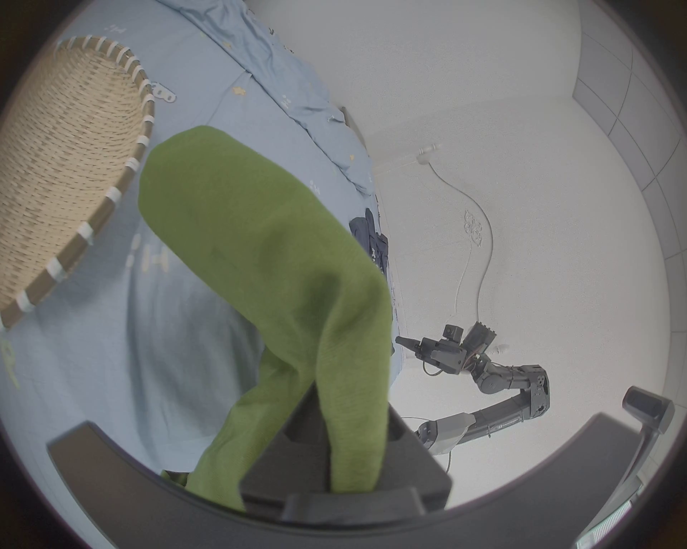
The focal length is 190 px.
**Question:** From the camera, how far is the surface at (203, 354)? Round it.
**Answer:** roughly 16 cm

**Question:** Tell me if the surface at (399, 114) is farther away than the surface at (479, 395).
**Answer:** yes

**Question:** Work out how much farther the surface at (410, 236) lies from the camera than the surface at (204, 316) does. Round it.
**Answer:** roughly 93 cm

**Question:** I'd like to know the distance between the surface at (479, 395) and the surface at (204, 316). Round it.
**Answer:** roughly 124 cm

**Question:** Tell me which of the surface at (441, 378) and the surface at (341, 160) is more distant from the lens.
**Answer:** the surface at (441, 378)

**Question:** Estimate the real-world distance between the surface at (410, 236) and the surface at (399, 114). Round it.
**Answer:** roughly 122 cm

